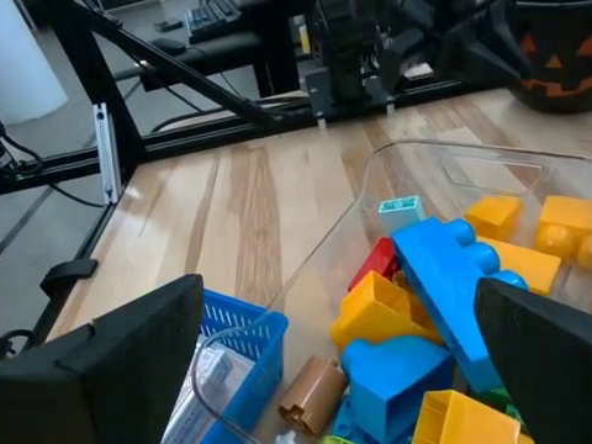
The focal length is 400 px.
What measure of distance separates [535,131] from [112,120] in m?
0.607

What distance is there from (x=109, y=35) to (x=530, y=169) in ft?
1.890

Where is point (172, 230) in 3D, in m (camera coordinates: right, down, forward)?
(-0.151, 0.010, 0.490)

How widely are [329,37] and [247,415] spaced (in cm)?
49.0

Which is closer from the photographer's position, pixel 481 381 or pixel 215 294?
pixel 481 381

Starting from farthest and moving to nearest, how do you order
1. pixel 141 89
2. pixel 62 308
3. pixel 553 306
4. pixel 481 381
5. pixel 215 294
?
pixel 141 89 > pixel 62 308 > pixel 215 294 > pixel 481 381 > pixel 553 306

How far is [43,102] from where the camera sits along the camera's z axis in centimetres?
326.3

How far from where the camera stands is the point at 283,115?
655mm

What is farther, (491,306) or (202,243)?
(202,243)

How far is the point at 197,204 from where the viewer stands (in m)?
0.527

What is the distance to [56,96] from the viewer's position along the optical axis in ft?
10.784

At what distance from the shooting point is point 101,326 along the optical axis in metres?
0.073

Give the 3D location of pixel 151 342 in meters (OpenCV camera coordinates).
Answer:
(-0.028, 0.023, 0.078)

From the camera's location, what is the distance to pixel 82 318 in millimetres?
394

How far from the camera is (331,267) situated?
0.381 meters

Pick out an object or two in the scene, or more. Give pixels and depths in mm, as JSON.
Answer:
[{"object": "red brick", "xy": [376, 262], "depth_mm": 319}, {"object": "long blue brick", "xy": [445, 296], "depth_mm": 245}]

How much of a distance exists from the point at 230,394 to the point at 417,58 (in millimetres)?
318

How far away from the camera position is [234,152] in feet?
2.086
